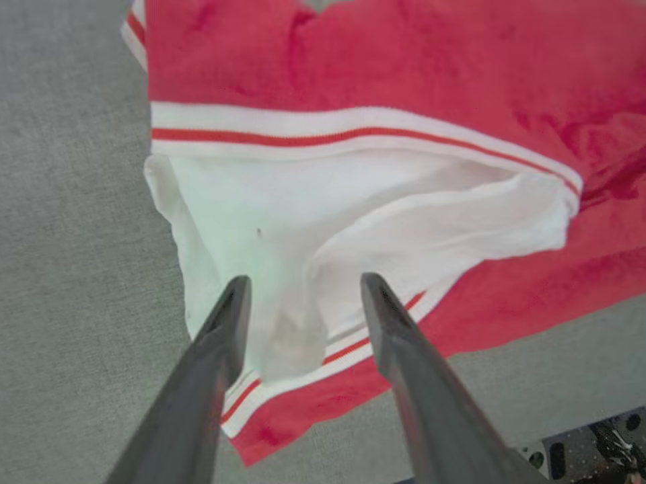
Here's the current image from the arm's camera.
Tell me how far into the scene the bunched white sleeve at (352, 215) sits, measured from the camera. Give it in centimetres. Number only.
14.7
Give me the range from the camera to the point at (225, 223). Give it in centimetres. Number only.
13.8
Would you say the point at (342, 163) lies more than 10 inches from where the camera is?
no
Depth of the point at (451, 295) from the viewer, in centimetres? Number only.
16.9
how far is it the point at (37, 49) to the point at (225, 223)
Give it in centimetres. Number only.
13.0
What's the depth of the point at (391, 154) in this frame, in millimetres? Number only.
149
